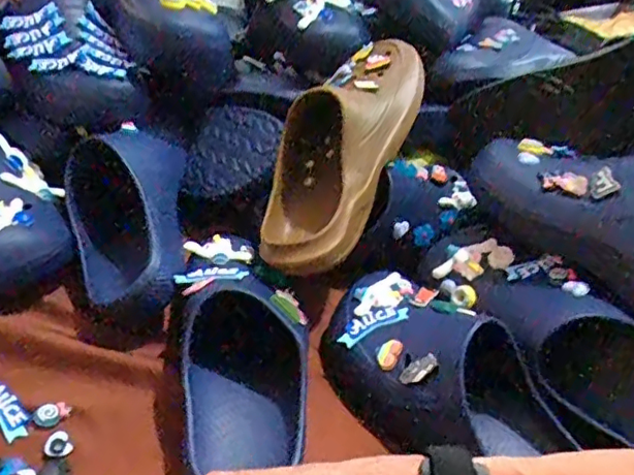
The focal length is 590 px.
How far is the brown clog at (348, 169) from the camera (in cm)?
57.8
